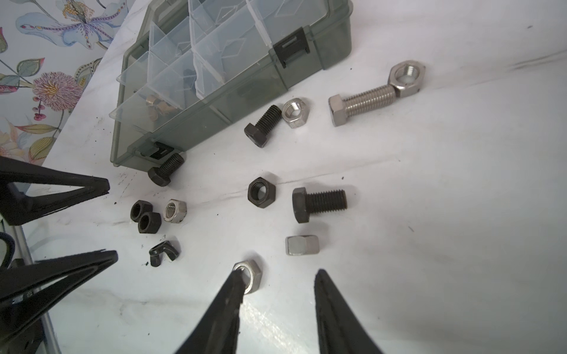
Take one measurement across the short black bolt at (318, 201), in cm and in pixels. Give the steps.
Physical size ≈ 4.0 cm
Endpoints: (292, 206), (345, 197)
Size in the image = √((345 − 292)² + (206 − 197)²) = 54 px
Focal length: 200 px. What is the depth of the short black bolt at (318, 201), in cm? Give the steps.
Distance = focal length × physical size / size in the image = 200 × 4.0 / 54 = 14.8 cm
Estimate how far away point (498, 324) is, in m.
0.108
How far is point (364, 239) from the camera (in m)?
0.145
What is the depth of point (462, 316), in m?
0.114
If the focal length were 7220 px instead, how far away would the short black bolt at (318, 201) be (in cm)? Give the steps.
Distance = focal length × physical size / size in the image = 7220 × 4.0 / 54 = 534.8 cm
